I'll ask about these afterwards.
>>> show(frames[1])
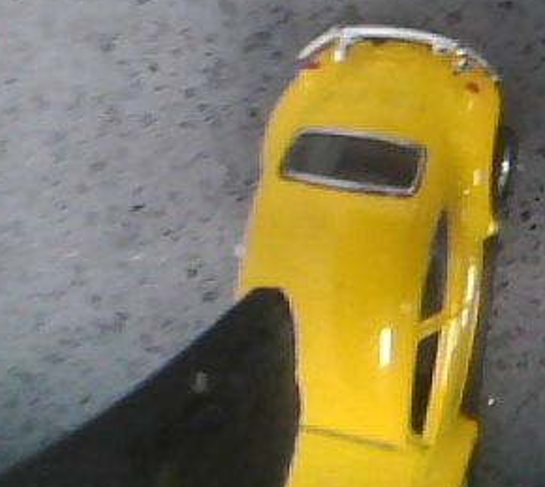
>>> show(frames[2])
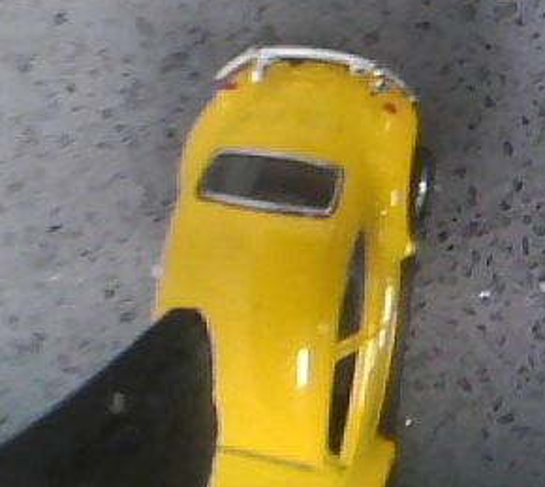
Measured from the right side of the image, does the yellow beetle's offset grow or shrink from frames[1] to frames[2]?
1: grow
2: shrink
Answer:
1
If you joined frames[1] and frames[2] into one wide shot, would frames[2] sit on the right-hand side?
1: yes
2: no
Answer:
1
